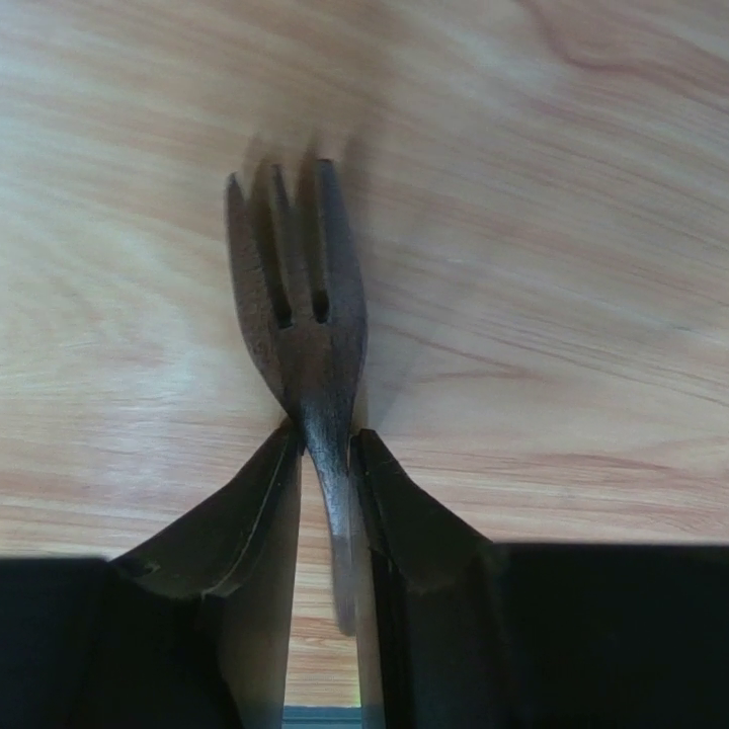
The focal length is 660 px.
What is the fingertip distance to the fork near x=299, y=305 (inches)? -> 1.6
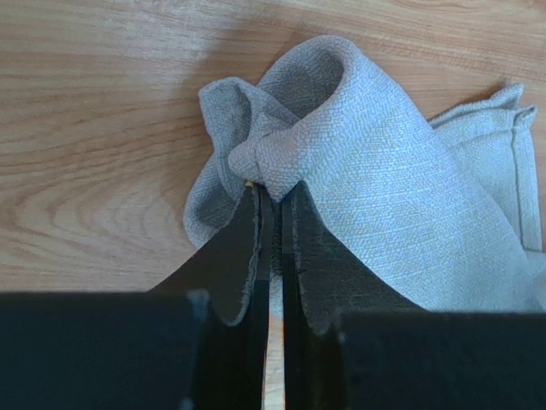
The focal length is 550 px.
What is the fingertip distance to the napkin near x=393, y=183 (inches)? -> 1.5
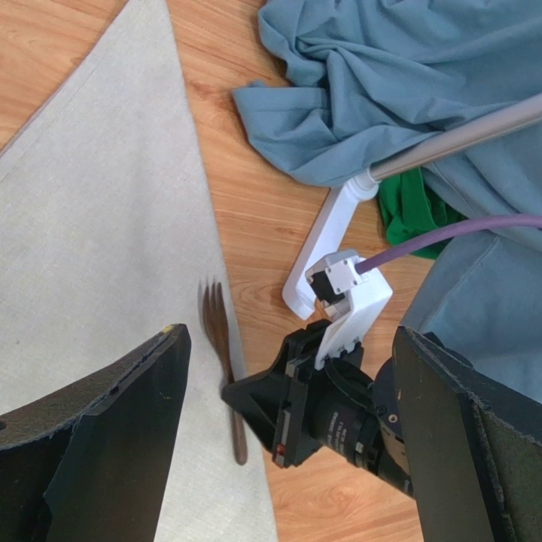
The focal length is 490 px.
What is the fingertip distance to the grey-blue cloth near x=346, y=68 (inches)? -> 17.3
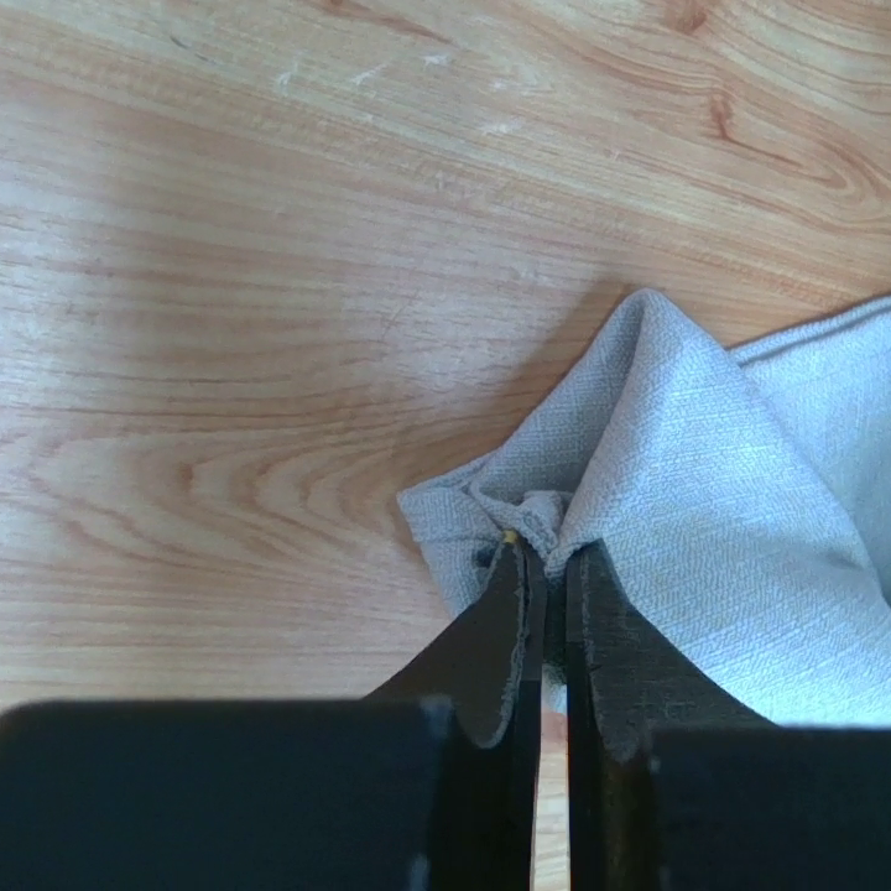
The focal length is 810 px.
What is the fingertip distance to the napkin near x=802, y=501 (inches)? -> 2.6
